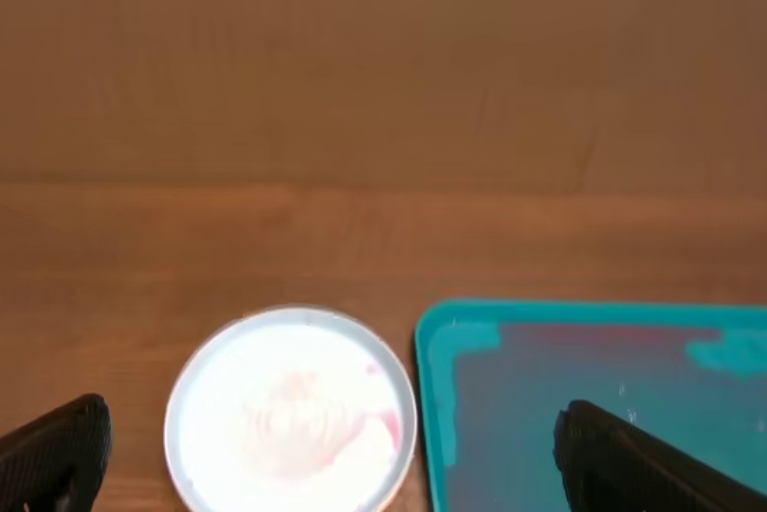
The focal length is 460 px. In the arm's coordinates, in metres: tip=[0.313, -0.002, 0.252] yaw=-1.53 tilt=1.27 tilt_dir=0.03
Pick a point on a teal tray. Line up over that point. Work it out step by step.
Teal tray: at (679, 364)
Where the gripper would land: below the image
Gap right in the image ≈ 0.311 m
Gap up in the image ≈ 0.182 m
Image right, in the arm's axes = (cos(yaw), sin(yaw)) = (cos(-1.53), sin(-1.53)) = (0.041, -0.999)
Image up, in the arm's axes = (-sin(yaw), cos(yaw)) = (0.999, 0.041)
Move = gap right × image right + gap up × image up = 0.311 × (0.041, -0.999) + 0.182 × (0.999, 0.041) = (0.195, -0.303) m
Goal = tip + move = (0.313, -0.002) + (0.195, -0.303) = (0.508, -0.305) m
Length of the move = √(0.195² + (-0.303)²) = 0.360 m
Lined up already (within 0.02 m)? 0.360 ≥ 0.02, so no
